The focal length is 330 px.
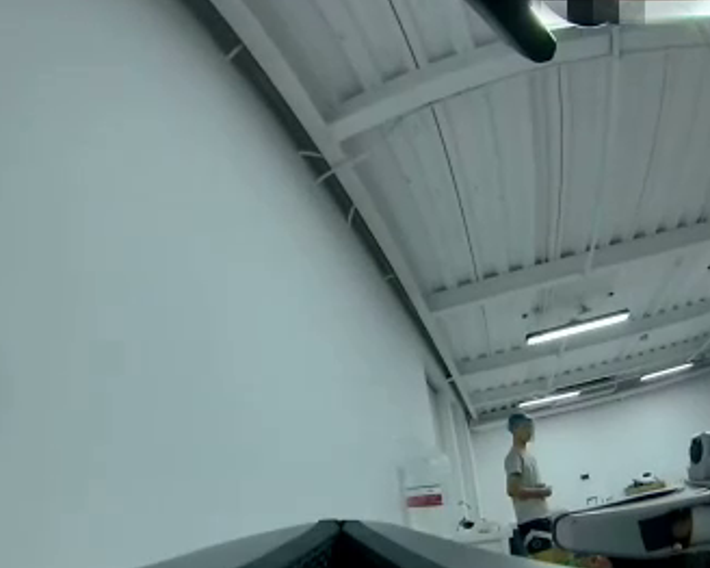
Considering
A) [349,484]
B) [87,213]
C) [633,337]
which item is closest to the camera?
[87,213]

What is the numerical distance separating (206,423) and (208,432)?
0.060ft

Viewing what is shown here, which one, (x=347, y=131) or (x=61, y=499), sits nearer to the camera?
(x=61, y=499)

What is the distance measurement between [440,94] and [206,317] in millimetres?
1408

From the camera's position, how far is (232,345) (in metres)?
0.733

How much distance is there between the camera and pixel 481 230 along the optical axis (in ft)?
7.725

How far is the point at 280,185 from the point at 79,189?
2.906 ft

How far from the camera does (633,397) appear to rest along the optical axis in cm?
434.3

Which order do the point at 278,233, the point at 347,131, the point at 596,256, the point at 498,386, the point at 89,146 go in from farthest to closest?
the point at 498,386
the point at 596,256
the point at 347,131
the point at 278,233
the point at 89,146

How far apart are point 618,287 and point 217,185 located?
373.2cm

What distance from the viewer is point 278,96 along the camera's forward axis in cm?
151.9

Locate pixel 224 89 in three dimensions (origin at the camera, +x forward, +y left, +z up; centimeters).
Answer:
(116.8, 47.4, 75.6)

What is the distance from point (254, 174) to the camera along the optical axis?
1.160 meters

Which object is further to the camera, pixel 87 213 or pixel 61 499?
pixel 87 213

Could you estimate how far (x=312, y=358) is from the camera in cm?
107.0

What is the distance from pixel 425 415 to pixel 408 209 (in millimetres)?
1493

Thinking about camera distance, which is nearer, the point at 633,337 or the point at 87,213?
the point at 87,213

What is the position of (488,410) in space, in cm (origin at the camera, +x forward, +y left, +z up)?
(472.6, -214.6, -191.6)

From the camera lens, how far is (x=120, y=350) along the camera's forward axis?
0.468 metres

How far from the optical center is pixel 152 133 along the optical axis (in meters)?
0.736

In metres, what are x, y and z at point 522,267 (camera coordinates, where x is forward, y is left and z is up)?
(2.704, -1.420, 0.182)

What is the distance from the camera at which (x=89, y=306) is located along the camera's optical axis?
0.446 m

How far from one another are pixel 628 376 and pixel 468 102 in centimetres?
514.2
